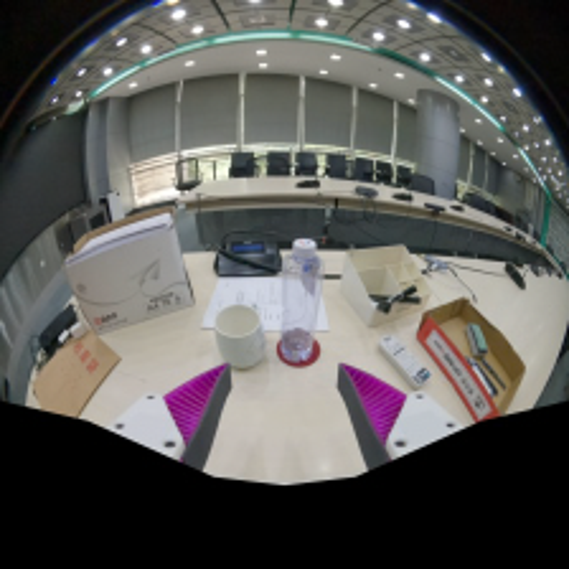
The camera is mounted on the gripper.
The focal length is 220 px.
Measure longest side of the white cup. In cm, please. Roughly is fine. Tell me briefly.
From one end to the other, the white cup is roughly 11 centimeters.
